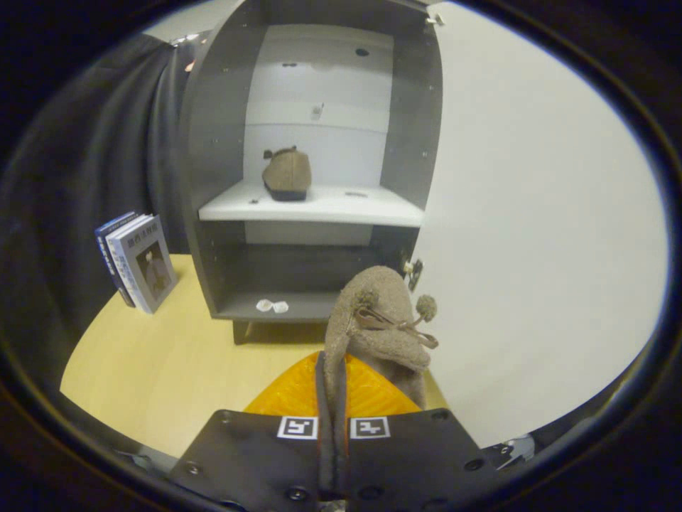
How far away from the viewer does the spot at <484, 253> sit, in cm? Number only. 21.6
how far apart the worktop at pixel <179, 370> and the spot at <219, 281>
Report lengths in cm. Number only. 23.6
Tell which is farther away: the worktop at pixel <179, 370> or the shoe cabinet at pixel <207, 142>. worktop
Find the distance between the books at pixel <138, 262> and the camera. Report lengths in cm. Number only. 38.2
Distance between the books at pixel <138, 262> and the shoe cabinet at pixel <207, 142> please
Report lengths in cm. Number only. 36.0
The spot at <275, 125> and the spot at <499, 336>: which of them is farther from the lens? spot at <275, 125>
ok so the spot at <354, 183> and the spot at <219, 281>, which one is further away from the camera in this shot spot at <354, 183>
